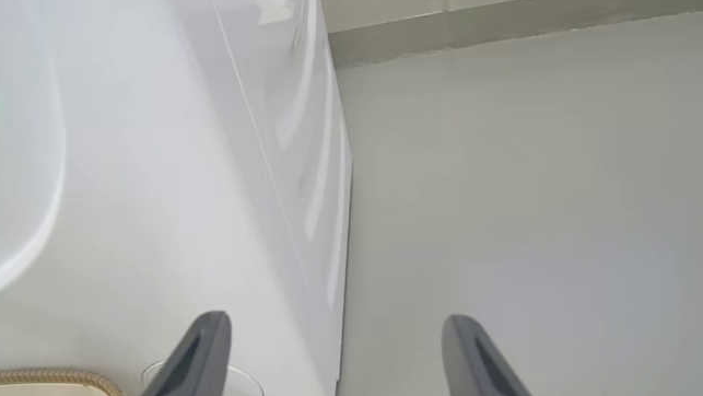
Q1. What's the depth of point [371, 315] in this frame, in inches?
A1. 20.8

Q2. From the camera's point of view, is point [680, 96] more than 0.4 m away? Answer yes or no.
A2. Yes

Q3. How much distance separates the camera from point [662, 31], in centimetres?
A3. 82.5

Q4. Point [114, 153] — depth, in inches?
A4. 10.7

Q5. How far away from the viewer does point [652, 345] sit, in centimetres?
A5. 44.7

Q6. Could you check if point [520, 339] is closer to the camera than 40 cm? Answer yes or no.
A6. No

